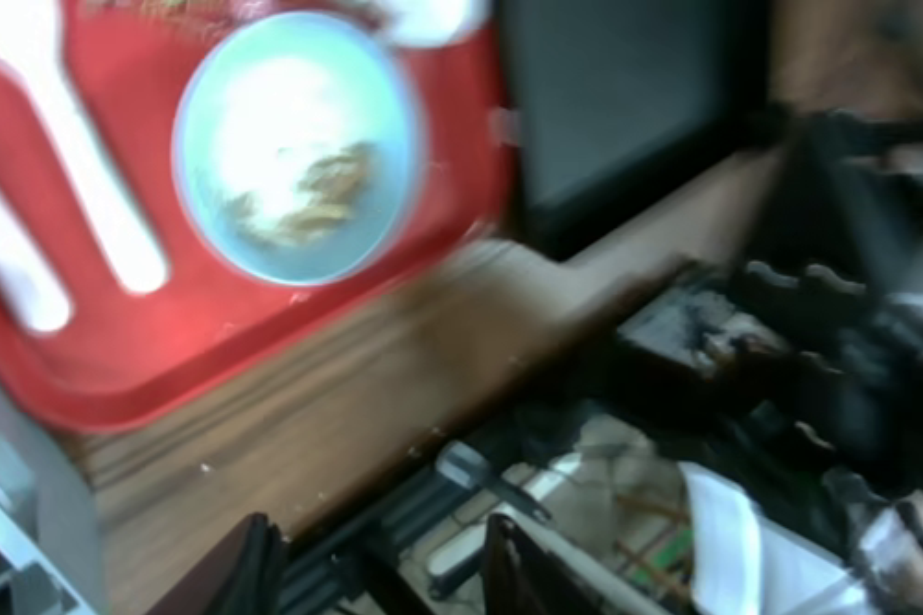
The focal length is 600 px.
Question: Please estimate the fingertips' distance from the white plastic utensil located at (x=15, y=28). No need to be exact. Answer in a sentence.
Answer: I estimate 25 cm.

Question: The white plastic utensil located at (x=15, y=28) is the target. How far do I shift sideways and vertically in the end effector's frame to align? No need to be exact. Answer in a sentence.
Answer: Move 15 cm left and 8 cm up.

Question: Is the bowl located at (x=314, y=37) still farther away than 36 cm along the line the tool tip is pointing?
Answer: no

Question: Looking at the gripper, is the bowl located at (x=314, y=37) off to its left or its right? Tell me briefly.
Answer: Left, as far as I can tell.

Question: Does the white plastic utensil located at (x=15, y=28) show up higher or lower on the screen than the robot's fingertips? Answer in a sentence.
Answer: The white plastic utensil located at (x=15, y=28) is higher in the photo.

